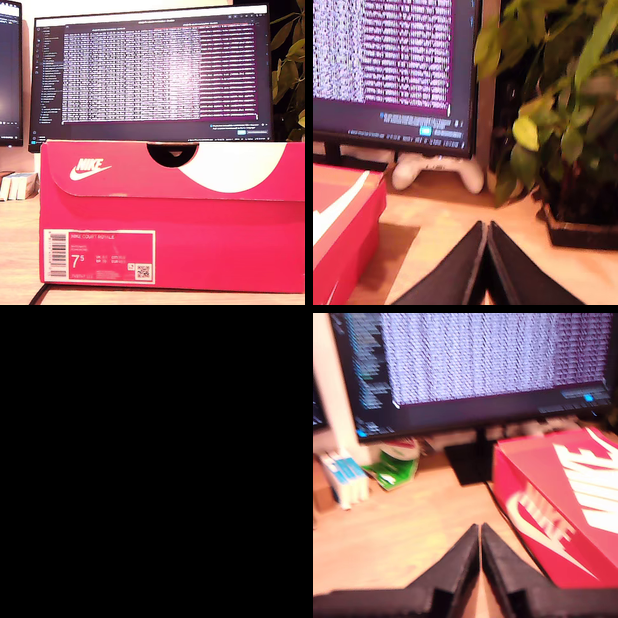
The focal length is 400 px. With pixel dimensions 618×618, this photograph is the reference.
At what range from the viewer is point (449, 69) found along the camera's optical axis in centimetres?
51.5

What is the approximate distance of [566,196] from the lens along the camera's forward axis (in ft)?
1.953

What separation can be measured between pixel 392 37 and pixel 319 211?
23.3cm

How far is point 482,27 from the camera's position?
1.619ft

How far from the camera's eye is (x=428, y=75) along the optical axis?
1.719 ft

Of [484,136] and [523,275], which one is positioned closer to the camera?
[523,275]

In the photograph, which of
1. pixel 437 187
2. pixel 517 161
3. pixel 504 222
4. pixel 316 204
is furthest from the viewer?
pixel 437 187

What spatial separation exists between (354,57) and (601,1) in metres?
0.349

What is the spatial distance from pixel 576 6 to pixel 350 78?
0.331 metres

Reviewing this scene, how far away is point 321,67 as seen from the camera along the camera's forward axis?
0.554 meters

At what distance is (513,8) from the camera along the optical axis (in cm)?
51.5

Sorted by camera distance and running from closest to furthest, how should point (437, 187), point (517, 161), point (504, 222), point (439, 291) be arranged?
point (439, 291) → point (517, 161) → point (504, 222) → point (437, 187)

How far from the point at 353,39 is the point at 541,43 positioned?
26.7 cm

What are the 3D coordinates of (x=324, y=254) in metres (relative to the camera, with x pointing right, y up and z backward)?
(-0.130, -0.095, -0.377)

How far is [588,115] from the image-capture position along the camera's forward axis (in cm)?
47.2

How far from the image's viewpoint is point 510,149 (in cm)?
60.5

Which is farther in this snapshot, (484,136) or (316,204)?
(484,136)

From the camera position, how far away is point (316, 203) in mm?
453

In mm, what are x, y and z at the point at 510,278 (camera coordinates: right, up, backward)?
(10, -29, -92)

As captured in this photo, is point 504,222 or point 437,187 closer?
point 504,222

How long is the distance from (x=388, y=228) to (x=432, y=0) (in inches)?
12.74

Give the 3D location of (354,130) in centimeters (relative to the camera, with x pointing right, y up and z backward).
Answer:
(-15.9, 3.2, -57.8)

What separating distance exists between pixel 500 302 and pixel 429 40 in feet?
1.467
